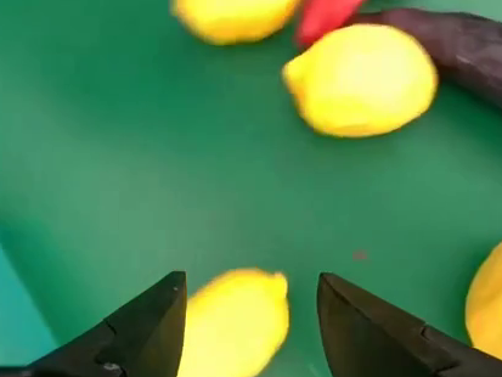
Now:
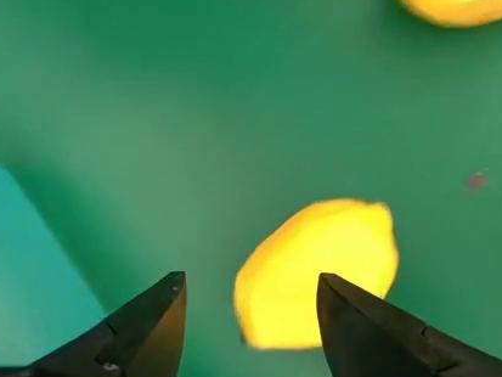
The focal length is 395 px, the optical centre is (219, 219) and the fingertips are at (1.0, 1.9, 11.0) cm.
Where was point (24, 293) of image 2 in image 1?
out of view
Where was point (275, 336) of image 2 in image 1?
[197, 375]
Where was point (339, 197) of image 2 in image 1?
[249, 267]
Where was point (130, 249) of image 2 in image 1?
[84, 295]
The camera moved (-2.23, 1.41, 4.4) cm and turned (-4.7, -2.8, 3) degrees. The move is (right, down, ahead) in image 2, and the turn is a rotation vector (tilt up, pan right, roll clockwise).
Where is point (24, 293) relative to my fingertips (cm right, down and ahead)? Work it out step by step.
Same point in image 1: out of view, so can't triangulate
Estimated depth ≈ 16.7 cm
Right of the camera = (x - centre x) · depth / focal length = (24 - 219) · 16.7 / 395 = -8.2 cm
Down from the camera = (y - centre y) · depth / focal length = (293 - 219) · 16.7 / 395 = 3.1 cm
From the fingertips = (right, down, depth) - fingertips = (-8.2, 3.1, 16.7) - (1.0, 1.9, 11.0) = (-9.2, 1.2, 5.7) cm
Between the fingers? no
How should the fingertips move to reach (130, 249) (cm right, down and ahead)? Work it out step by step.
Same point in image 1: (84, 295)
Lens distortion: small
Without the rotation = (84, 295) rotated by (4.7, 2.8, -3) degrees = (110, 267)
Shift in x = 110 - 130 = -20 px
Pixels from centre = 110 - 219 = -109 px
Depth = (focal length · move right - pixels from centre · move ahead) / shift = (395 · (-2.23) - (-109) · 4.4) / (-20) = (-880.85 - (-479.6)) / (-20) = -401.25 / (-20) = 20.1 cm
Right of the camera = (x - centre x) · depth / focal length = (130 - 219) · 20.1 / 395 = -4.5 cm
Down from the camera = (y - centre y) · depth / focal length = (249 - 219) · 20.1 / 395 = 1.5 cm
From the fingertips = (right, down, depth) - fingertips = (-4.5, 1.5, 20.1) - (1.0, 1.9, 11.0) = (-5.5, -0.4, 9.1) cm
Between the fingers? no
